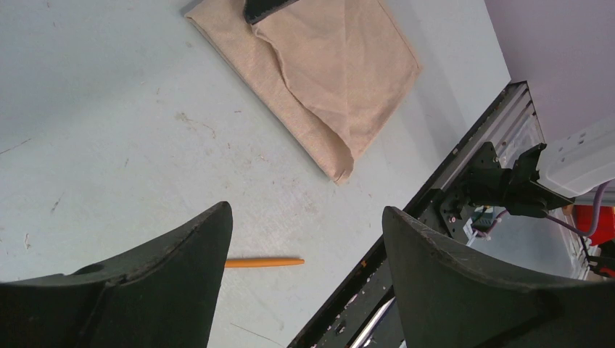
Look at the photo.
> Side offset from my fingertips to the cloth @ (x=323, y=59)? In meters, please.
Right 0.020 m
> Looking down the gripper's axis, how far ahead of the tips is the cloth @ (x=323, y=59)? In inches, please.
10.6 in
